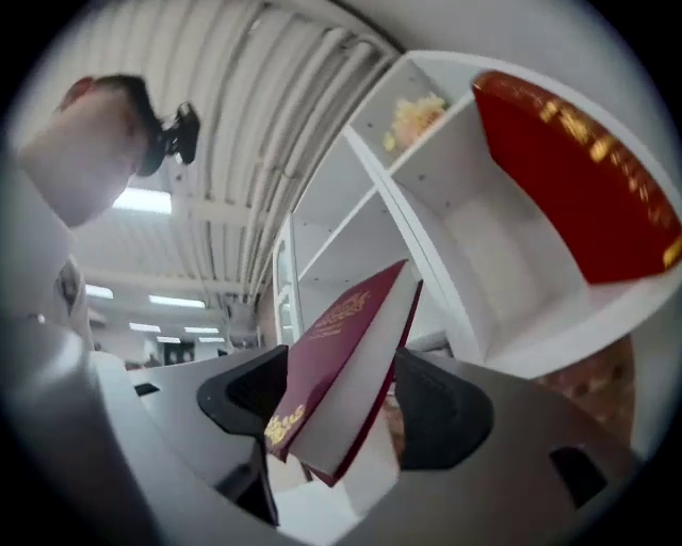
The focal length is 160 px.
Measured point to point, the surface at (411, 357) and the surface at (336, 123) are 124.6 cm apart.
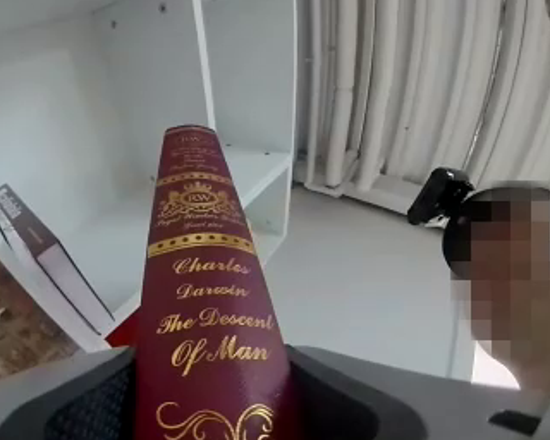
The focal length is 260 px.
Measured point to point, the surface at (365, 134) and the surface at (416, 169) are 61.2 cm apart.
